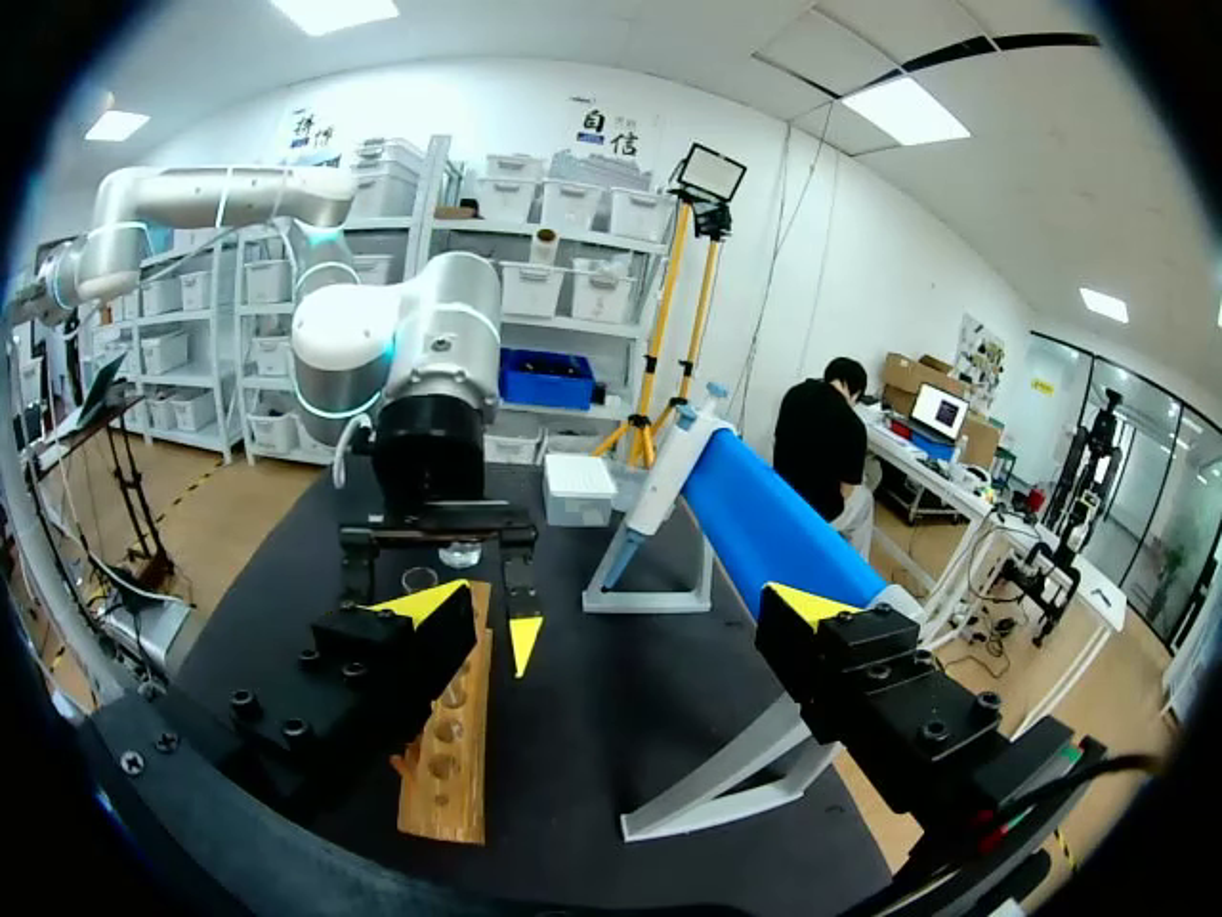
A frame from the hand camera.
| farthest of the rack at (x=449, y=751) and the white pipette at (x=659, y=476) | white pipette |
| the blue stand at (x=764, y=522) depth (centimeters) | 23.3 |
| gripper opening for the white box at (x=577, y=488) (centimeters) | 11.6 |
